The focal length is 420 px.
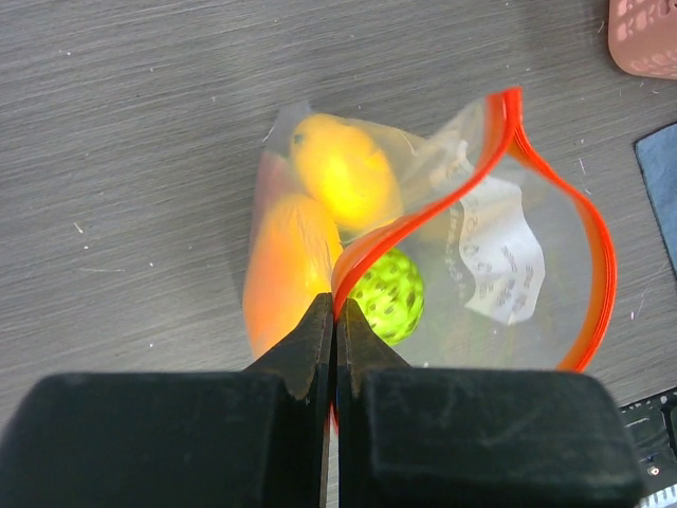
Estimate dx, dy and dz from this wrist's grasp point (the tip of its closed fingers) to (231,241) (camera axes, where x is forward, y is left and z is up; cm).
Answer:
(22.4, 9.5, 3.0)

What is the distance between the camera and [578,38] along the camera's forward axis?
40.5 cm

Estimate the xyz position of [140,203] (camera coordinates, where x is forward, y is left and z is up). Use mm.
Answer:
(359, 173, 46)

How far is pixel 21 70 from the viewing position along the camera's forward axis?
0.34 metres

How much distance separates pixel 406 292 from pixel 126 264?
25.9cm

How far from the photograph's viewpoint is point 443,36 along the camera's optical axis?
0.39 meters

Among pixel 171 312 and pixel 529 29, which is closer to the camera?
pixel 171 312

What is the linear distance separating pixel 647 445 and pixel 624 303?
166 millimetres

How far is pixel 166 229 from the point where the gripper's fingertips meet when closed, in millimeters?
265

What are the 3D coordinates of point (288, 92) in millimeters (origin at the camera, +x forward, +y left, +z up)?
(369, 45, 146)

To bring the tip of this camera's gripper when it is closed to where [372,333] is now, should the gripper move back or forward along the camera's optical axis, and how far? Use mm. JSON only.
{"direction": "back", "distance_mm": 45}

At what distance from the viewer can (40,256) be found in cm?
35.1

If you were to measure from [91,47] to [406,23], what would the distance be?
274 millimetres

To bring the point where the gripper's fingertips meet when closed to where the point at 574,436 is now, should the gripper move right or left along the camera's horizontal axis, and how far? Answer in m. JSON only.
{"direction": "right", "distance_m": 0.020}

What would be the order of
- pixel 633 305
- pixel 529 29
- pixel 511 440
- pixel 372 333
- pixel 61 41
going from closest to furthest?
pixel 511 440, pixel 372 333, pixel 61 41, pixel 529 29, pixel 633 305

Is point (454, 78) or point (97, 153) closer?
point (97, 153)

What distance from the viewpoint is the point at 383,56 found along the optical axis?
0.38 meters

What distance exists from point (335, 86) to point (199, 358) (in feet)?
0.91

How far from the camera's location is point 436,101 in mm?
390

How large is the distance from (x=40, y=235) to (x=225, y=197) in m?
0.16

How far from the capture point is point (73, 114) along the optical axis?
1.133 feet

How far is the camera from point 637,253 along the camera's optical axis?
0.44 metres

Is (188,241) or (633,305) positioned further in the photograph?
(633,305)

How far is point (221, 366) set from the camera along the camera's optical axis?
0.38m

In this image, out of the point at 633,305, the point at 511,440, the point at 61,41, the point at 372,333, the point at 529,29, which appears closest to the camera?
the point at 511,440

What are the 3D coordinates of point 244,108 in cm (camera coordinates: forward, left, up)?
(36.5, 8.3, 13.0)

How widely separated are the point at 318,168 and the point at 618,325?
0.36m
